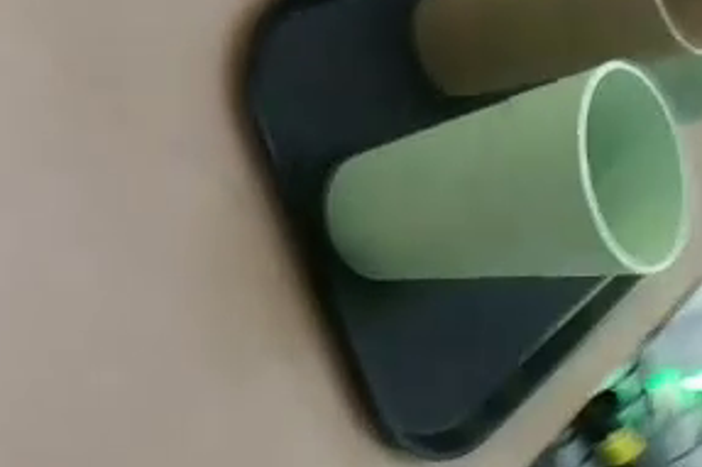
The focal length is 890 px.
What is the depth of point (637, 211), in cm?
38.2
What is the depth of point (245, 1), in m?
0.395
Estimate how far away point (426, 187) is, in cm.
37.4
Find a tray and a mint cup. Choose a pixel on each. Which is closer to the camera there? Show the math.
Tray: at (443, 358), depth ≈ 47.4 cm
Mint cup: at (558, 182), depth ≈ 32.7 cm
Compare the depths: 32.7 < 47.4
Closer to the camera: mint cup
